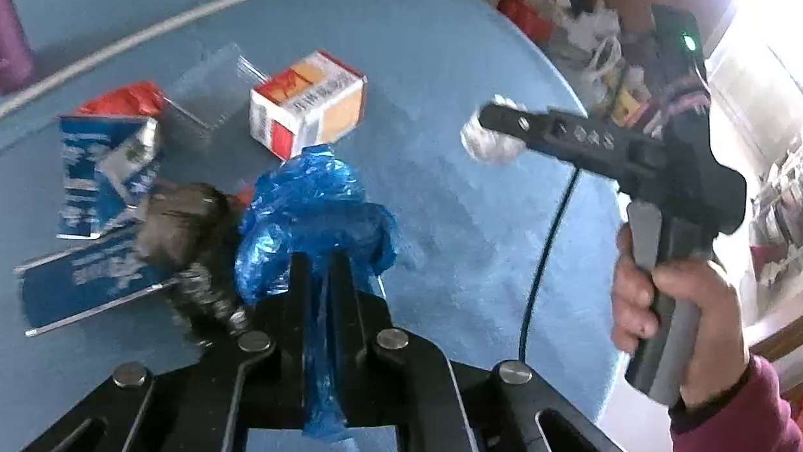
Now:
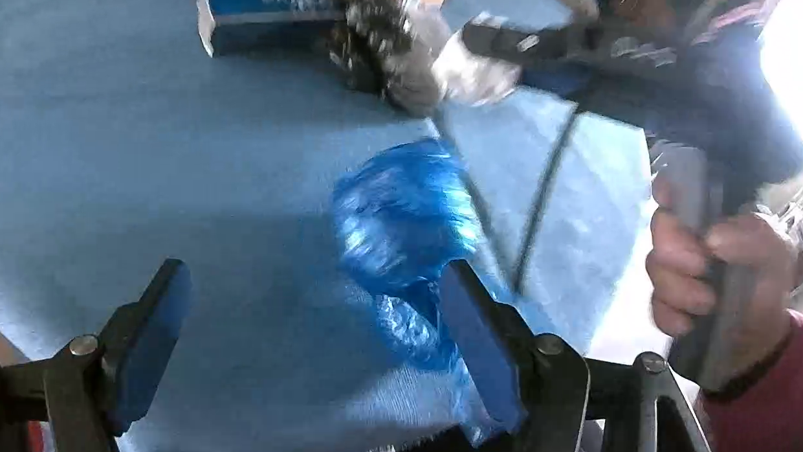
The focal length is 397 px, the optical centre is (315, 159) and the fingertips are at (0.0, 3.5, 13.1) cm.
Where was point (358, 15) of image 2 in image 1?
[198, 279]
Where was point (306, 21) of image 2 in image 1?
[135, 300]
